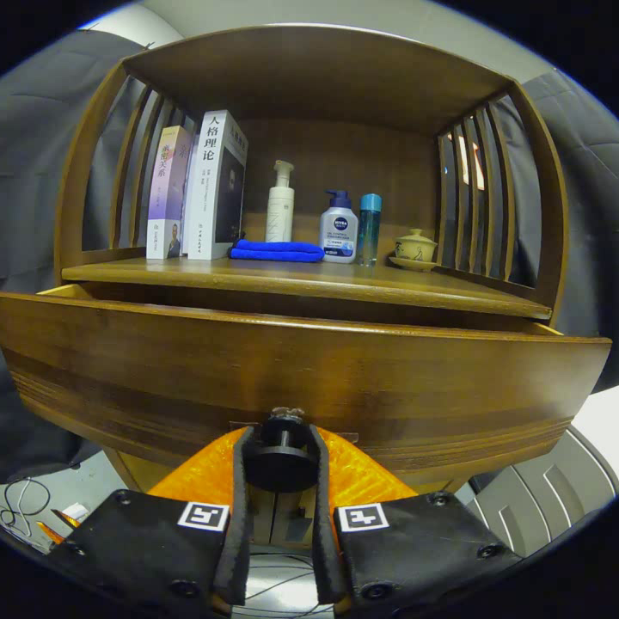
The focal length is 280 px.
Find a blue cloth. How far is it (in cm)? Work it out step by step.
Position in the image: (287, 252)
Opposite edges: (232, 248), (323, 253)
Span in pixels = sqrt((323 - 232)**2 + (253 - 248)**2) = 91 px
True span ~ 13.4 cm
Depth = focal length * true span / span in pixels = 280 * 13.4 / 91 = 41.2 cm
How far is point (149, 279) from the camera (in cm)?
23.3
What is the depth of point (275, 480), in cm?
10.9
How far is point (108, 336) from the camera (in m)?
0.14
